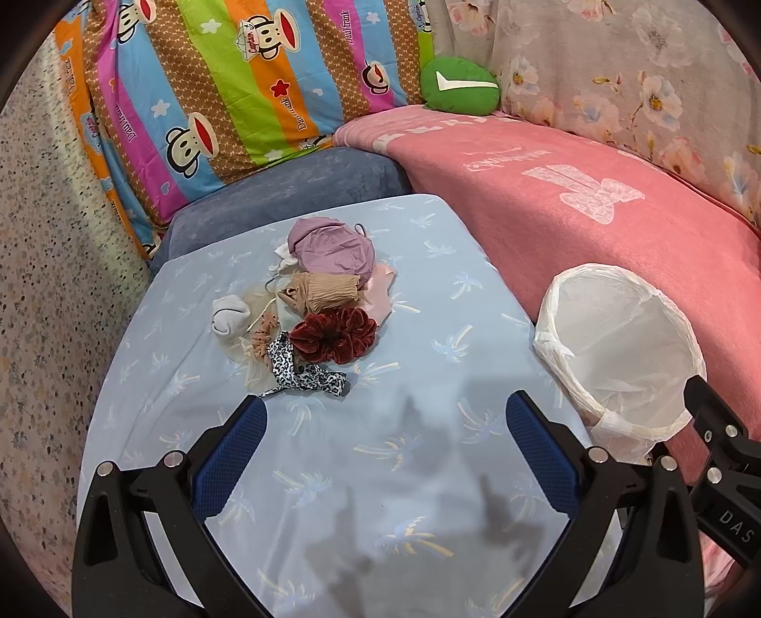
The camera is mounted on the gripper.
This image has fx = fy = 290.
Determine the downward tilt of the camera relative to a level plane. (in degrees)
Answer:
45
